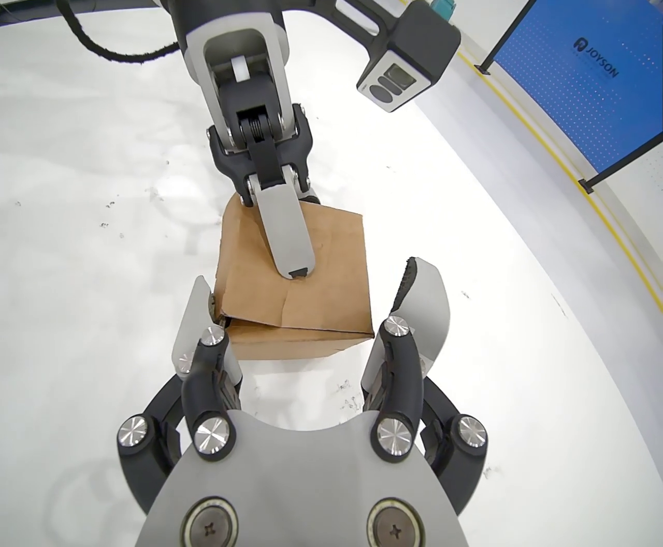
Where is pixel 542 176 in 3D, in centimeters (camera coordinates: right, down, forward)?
(154.0, -62.9, 163.9)

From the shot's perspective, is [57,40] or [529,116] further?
[529,116]

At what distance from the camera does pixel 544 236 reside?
1387mm

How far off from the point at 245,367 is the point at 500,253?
0.315 meters

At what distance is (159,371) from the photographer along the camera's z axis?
174mm

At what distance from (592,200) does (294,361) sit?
2.635 m

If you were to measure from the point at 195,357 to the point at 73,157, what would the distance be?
267mm

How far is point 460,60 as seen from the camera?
202.6 centimetres

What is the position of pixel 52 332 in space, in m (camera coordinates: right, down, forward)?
(-0.182, 0.044, 0.167)

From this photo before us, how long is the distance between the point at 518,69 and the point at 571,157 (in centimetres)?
80.6

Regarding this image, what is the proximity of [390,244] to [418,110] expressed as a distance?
10.23 inches

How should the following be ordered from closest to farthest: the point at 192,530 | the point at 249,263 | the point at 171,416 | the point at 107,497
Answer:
the point at 192,530, the point at 171,416, the point at 249,263, the point at 107,497

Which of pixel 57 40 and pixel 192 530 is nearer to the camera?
pixel 192 530

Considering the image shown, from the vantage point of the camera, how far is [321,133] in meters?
0.312

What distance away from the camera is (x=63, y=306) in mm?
175

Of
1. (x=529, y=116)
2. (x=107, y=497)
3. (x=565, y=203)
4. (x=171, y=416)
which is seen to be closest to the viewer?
(x=171, y=416)

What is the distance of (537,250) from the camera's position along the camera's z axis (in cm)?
132.2

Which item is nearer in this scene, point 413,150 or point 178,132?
point 178,132

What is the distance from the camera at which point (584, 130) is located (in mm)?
1676

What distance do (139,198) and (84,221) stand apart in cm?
4.4

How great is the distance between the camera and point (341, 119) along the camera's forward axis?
0.333m

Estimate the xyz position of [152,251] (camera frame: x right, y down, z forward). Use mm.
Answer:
(-136, -13, 205)

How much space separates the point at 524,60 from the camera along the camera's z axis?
5.843 ft
